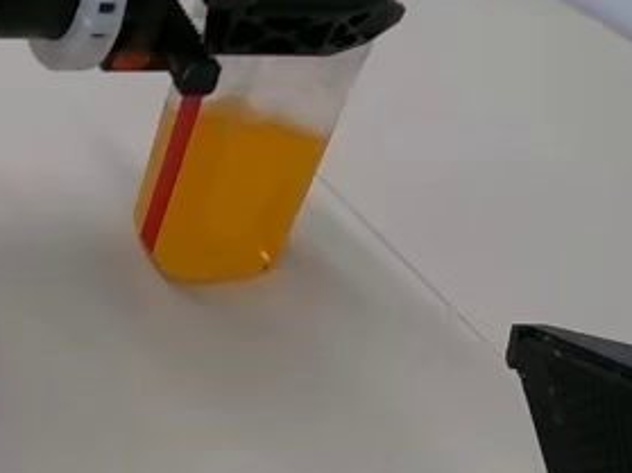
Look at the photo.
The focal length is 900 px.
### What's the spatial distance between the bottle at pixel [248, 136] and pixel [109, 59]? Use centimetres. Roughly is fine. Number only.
6

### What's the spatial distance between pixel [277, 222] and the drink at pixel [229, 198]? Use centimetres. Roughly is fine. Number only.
3

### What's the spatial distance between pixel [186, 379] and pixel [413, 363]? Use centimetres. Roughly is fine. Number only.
9

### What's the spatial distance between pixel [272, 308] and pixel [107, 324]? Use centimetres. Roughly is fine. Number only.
6

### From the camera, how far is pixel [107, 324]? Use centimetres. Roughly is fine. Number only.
30

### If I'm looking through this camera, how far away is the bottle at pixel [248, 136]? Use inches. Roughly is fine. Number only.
12

